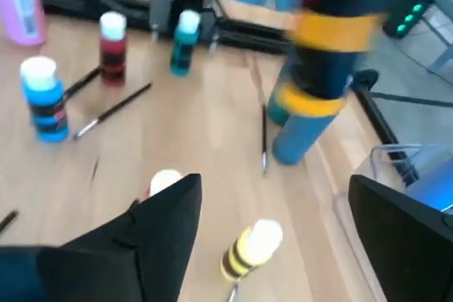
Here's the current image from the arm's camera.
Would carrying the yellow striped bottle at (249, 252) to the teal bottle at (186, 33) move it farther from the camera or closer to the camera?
farther
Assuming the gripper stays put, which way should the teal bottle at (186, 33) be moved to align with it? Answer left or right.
right
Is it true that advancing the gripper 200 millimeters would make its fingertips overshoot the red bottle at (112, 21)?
No
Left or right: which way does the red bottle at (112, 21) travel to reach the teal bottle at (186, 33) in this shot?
right
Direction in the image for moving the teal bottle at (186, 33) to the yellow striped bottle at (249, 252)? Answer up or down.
down
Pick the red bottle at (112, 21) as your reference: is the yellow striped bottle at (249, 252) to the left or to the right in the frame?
right
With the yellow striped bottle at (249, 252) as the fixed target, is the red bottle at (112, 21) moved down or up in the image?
down
